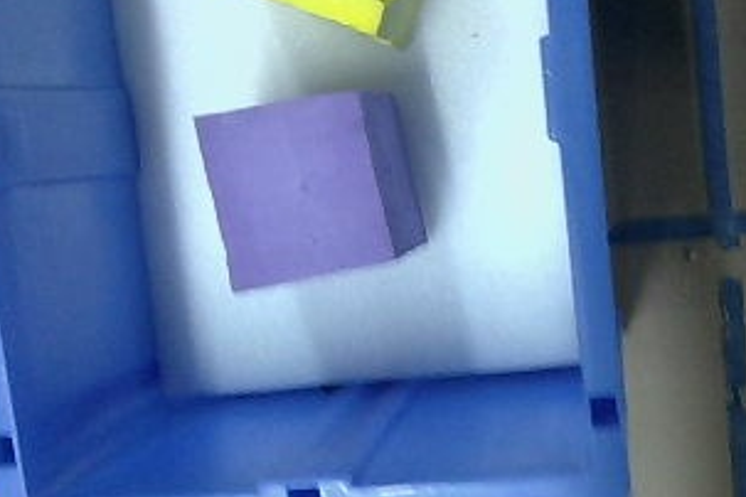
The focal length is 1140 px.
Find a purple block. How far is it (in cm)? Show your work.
Position in the image: (313, 188)
Endpoints: (215, 205), (408, 164)
Span in the image = √((408 - 215)² + (205 - 164)²) = 197 px
Actual span ≈ 7.2 cm
Depth = focal length · actual span / span in the image = 1140 · 7.2 / 197 = 41.7 cm
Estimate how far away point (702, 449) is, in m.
0.49
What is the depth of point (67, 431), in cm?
39.0
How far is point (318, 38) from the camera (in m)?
0.45
